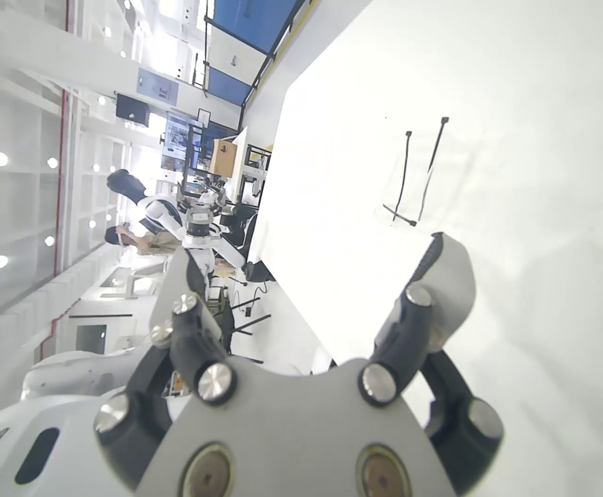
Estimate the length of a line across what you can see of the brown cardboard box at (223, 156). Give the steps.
Physical size: about 30.1 cm
Edge pixels: (220, 175), (226, 141)
Size in pixels = sqrt((226 - 220)^2 + (175 - 141)^2) = 35 px
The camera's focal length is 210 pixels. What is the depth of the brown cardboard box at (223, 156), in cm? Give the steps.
Distance = focal length * physical size / size in pixels = 210 * 30.1 / 35 = 180.6 cm
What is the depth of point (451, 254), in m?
0.088
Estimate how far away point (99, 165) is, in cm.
461.4
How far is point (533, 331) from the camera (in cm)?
14.9
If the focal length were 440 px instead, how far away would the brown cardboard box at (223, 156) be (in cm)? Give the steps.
Distance = focal length * physical size / size in pixels = 440 * 30.1 / 35 = 378.4 cm
